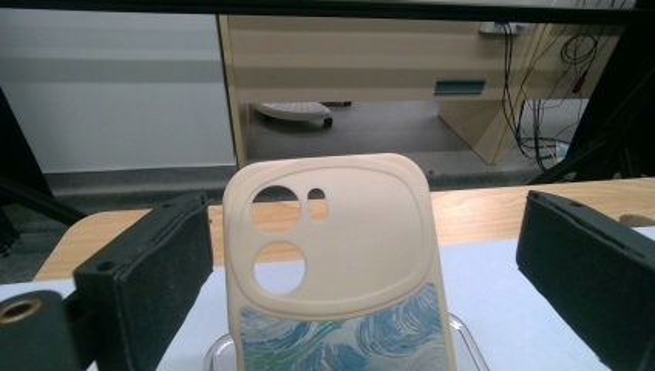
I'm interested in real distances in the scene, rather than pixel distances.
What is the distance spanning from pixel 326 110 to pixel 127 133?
949mm

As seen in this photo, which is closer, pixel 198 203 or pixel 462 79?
pixel 198 203

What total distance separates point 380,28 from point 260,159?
76.8 centimetres

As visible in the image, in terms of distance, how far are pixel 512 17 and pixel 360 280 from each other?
1.027 m

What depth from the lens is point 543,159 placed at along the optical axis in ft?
5.383

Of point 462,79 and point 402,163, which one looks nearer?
point 402,163

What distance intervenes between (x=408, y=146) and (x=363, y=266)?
1674 millimetres

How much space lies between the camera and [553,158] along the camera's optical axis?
1674 millimetres

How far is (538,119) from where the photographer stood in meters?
1.562

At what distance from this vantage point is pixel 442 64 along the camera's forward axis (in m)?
1.284

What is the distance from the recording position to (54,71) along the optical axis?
3.452 ft

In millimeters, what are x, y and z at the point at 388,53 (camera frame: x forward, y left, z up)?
(1230, -227, 483)

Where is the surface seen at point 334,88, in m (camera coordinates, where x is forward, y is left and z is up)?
(1.289, -0.029, 0.368)

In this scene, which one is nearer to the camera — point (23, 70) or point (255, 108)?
point (23, 70)

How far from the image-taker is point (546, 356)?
201 millimetres

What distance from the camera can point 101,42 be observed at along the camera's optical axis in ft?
3.393

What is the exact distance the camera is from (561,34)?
1.307 metres

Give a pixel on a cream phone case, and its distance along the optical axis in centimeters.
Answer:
(340,255), 12.6 centimeters
